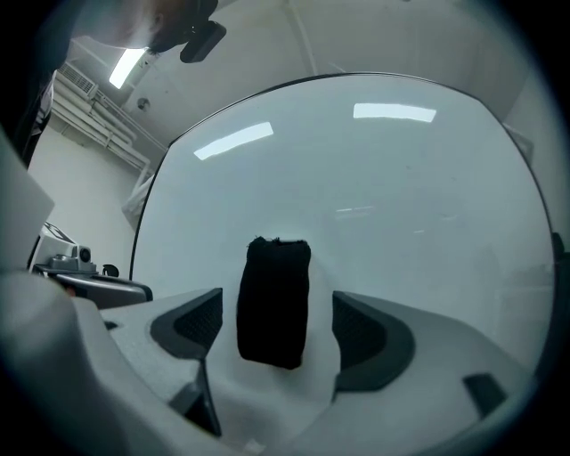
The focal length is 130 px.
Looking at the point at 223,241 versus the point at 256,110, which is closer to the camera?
the point at 223,241

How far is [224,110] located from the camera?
1.030 ft

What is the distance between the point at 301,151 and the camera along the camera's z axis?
17.5 cm

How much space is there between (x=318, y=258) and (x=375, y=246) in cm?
5.8

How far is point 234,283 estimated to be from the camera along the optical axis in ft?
0.481

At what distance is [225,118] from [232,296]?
1.341 ft

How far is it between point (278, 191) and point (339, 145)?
4.26 inches

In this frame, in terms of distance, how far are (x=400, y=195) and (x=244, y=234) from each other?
7.41 inches

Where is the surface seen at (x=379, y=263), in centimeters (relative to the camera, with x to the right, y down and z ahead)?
(9.4, 3.5, 11.0)

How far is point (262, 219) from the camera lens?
0.161 metres

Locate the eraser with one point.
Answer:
[273,304]

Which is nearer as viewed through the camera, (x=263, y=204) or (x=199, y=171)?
(x=263, y=204)

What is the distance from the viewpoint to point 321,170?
0.157m

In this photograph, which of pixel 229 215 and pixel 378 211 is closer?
pixel 378 211

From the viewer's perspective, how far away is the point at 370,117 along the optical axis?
16.1cm

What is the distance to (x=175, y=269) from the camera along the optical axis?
0.606ft

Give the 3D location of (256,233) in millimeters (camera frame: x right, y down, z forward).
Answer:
(-31, 8, 158)

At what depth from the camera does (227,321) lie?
135 mm
